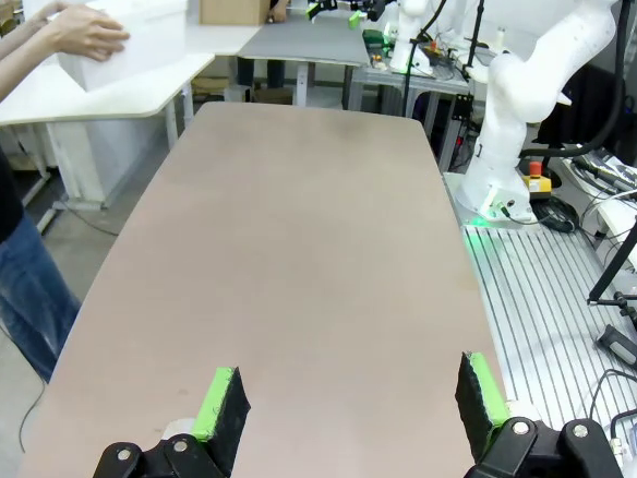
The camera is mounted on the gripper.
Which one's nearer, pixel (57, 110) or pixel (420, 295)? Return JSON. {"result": "pixel (420, 295)"}
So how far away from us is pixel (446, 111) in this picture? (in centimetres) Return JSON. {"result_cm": 232.3}
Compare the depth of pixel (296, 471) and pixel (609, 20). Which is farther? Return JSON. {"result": "pixel (609, 20)"}
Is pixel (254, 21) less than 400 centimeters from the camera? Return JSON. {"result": true}
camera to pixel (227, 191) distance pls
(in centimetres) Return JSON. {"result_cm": 73.7}
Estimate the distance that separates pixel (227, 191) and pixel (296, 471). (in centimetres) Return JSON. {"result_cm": 51.8}
